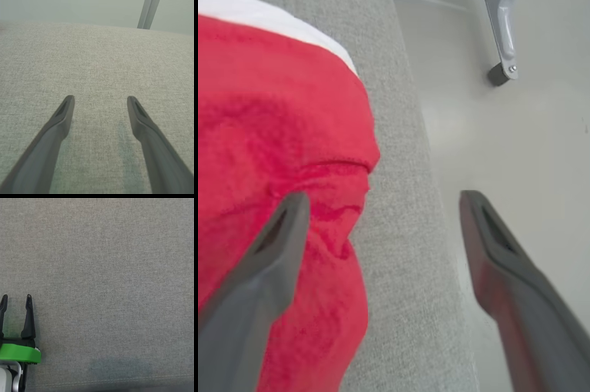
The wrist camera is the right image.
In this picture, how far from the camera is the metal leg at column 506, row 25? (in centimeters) The range from the camera to the metal leg at column 506, row 25 is 84.1 centimeters.
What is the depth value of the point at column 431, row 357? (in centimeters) Seen from the camera, the point at column 431, row 357 lies at a depth of 22.2 centimeters.
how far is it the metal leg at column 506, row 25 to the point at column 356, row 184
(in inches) The distance separating the metal leg at column 506, row 25 and the point at column 356, row 184 is roughly 32.2 inches.
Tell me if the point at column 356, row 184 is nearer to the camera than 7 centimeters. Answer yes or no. No.
